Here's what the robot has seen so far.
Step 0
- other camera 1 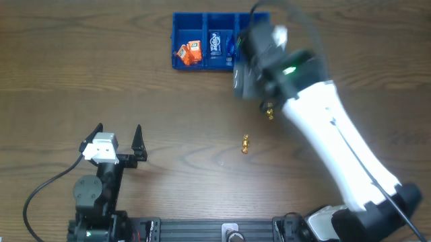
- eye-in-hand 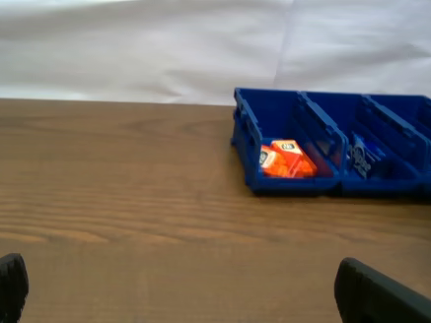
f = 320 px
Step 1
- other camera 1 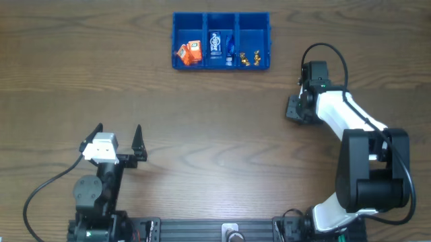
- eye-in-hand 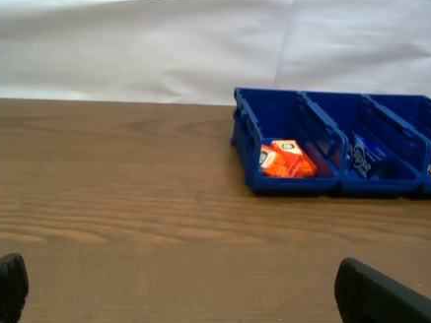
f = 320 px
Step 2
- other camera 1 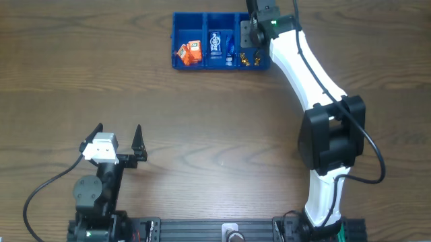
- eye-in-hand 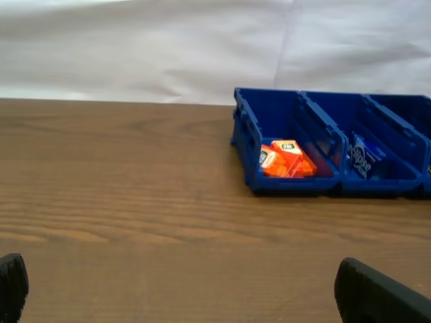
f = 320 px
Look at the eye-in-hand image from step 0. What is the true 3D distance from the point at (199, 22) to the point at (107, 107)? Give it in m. 0.212 meters.
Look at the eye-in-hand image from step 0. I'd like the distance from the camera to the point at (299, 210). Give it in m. 0.383 meters.
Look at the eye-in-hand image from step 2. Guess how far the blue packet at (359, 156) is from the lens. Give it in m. 0.445 meters.
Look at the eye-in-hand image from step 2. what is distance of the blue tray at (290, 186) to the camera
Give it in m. 0.381 meters.
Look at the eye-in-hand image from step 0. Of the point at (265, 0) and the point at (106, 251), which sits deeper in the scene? The point at (265, 0).
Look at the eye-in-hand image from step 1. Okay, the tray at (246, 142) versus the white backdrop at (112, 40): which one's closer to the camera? The tray.
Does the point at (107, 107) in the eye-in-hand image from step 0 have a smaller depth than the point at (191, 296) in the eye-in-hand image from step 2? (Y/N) N.
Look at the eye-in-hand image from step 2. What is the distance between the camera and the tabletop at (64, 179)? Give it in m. 0.372 meters.
